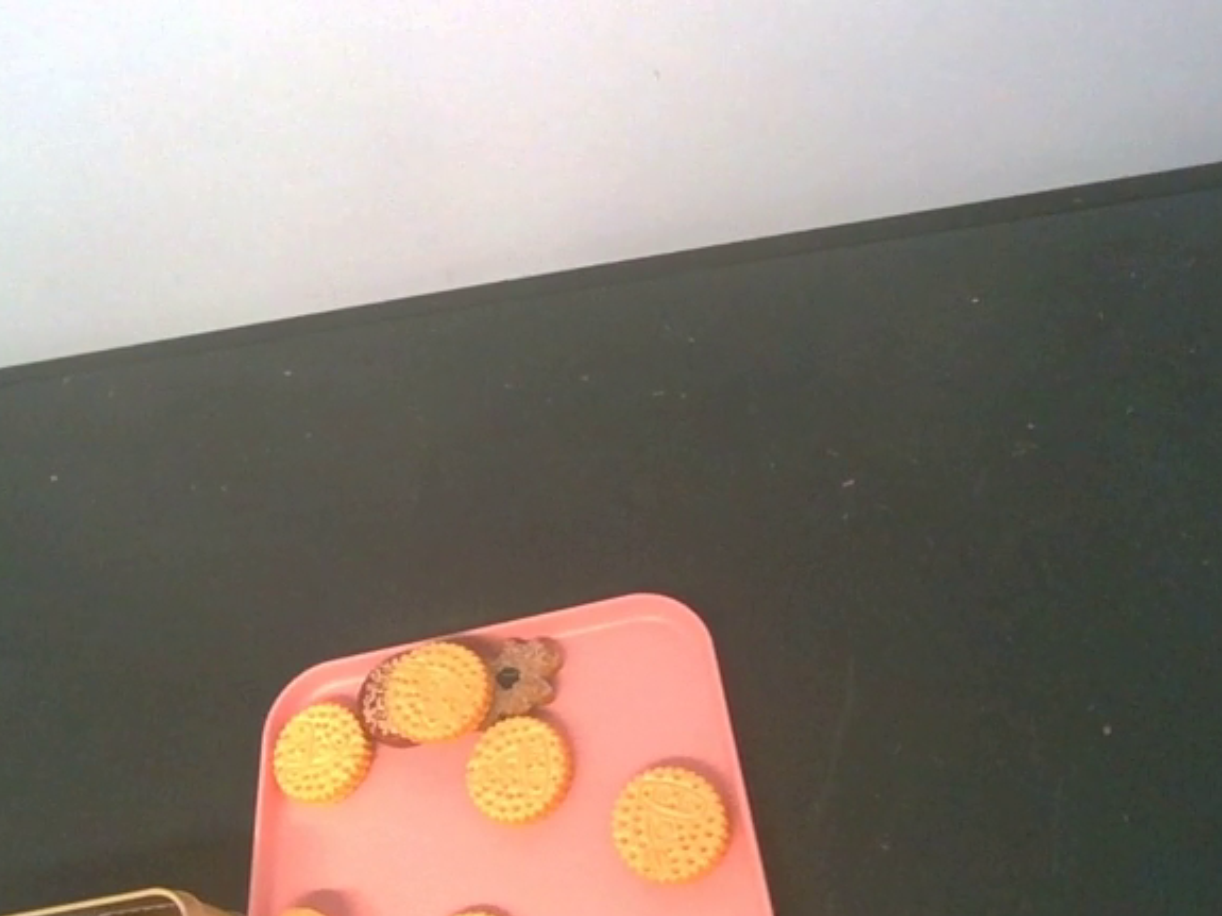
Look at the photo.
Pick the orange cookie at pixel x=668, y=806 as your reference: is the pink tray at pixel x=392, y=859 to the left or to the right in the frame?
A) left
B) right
A) left

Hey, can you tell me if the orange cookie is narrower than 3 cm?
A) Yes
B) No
B) No

